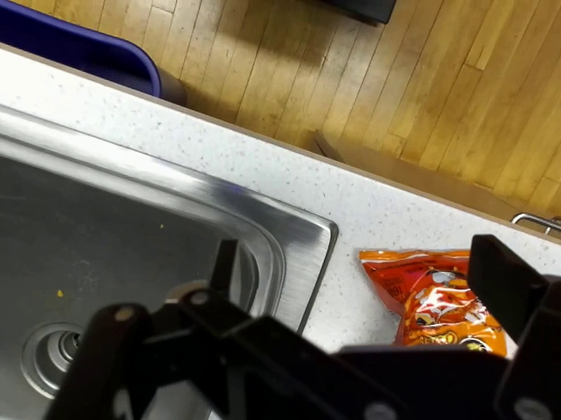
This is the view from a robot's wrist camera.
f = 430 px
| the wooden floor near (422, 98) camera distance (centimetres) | 119.4 |
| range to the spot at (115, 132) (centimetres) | 32.4 |
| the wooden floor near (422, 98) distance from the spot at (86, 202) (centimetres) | 99.0 |
